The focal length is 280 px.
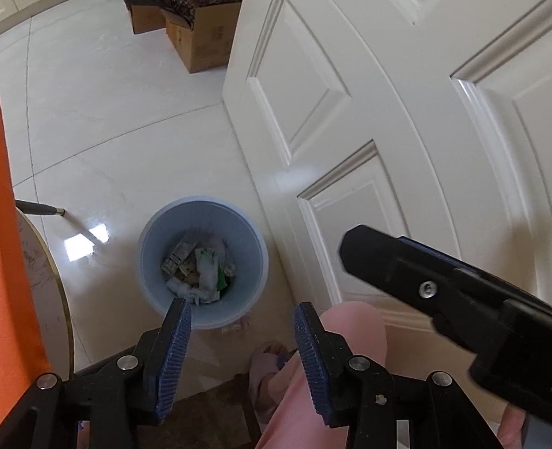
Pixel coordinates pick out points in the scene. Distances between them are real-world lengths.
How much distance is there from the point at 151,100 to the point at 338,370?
94.4 cm

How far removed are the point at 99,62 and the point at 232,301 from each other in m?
0.936

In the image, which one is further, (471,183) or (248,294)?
(248,294)

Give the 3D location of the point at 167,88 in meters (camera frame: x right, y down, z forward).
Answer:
(-0.343, -0.450, 0.828)

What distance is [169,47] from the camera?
2.818 ft

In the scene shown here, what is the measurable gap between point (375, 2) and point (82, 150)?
2.796ft

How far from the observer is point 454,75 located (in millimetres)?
180

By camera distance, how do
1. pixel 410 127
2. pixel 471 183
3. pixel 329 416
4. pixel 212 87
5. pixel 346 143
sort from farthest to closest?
pixel 212 87
pixel 346 143
pixel 410 127
pixel 471 183
pixel 329 416

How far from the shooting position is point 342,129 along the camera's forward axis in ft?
1.211

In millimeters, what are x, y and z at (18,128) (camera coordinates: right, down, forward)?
(-870, -349, 662)

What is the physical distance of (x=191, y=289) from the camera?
2.231ft

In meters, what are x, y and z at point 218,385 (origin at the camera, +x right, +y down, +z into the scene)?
(-0.146, 0.434, 0.691)

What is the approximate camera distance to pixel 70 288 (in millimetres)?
644

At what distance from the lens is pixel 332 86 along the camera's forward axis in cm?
35.3

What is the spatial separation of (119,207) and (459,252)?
0.783 m

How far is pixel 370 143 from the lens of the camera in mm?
322

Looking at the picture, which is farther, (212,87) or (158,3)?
(212,87)

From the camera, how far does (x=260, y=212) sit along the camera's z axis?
82.6cm

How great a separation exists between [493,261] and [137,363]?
0.264 meters

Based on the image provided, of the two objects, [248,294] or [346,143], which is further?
[248,294]

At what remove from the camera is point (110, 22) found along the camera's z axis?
2.689 feet

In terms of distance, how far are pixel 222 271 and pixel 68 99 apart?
78.3 cm

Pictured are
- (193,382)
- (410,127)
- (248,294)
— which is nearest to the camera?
(410,127)
